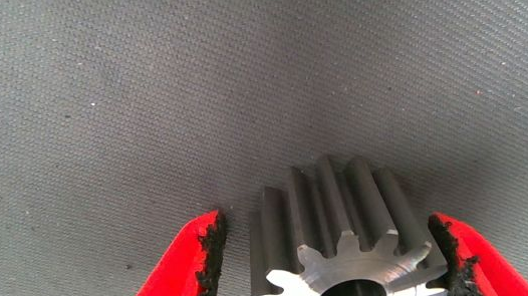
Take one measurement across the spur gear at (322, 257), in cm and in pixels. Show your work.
Real size ≈ 4.0 cm
Edge pixels: (251, 257), (443, 257)
Size in the image = 443 − 251 = 192 px
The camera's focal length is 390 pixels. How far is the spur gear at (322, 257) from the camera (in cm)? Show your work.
Depth = focal length × real size / size in the image = 390 × 4.0 / 192 = 8.1 cm
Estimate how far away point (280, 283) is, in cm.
7.6
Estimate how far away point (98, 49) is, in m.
0.074
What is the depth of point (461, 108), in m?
0.089
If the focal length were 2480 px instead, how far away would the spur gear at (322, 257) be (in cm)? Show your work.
Depth = focal length × real size / size in the image = 2480 × 4.0 / 192 = 51.7 cm
